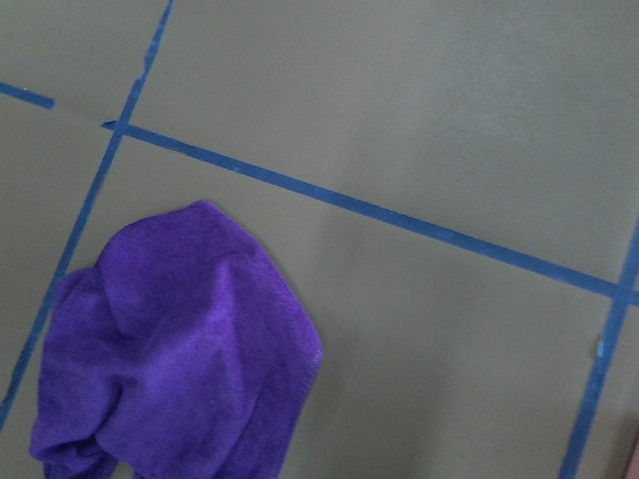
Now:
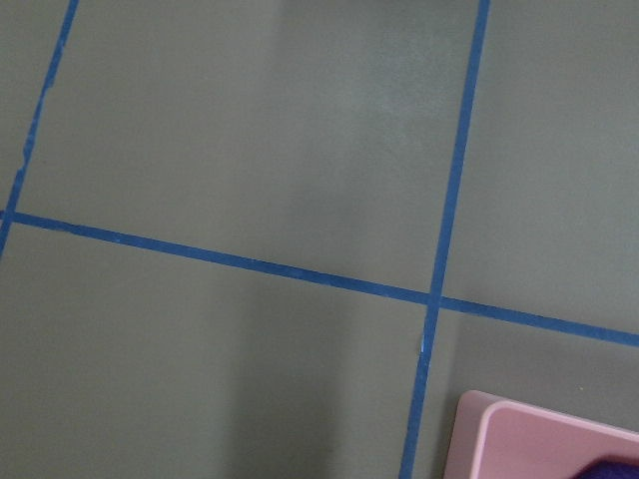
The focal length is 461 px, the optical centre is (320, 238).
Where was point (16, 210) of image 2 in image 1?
[129, 122]
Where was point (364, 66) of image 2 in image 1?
out of view
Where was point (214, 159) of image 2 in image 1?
[359, 87]
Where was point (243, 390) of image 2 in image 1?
[360, 364]
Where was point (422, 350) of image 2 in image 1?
[599, 354]
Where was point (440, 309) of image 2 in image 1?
[630, 307]
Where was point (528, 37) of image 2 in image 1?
out of view
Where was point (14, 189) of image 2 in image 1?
[130, 98]
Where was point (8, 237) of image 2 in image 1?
[118, 149]
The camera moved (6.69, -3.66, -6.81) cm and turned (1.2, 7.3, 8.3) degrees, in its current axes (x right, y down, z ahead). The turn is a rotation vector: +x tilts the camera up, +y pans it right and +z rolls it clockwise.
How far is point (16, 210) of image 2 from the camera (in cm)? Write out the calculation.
Same point in image 1: (129, 122)
Lens distortion: small
Corrected for the turn = (129, 122) rotated by (-1.2, -7.3, -8.3) degrees = (42, 160)
Shift in y = 160 - 210 = -50 px
Pixels from centre = 160 - 238 = -78 px
Depth = (focal length * move down - pixels from centre * move ahead) / shift = (461 * (-3.66) - (-78) * (-6.81)) / (-50) = (-1687.26 - 531.18) / (-50) = -2218.44 / (-50) = 44.4 cm
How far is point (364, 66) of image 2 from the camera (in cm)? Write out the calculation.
Same point in image 1: out of view, so can't triangulate
Depth ≈ 43.3 cm
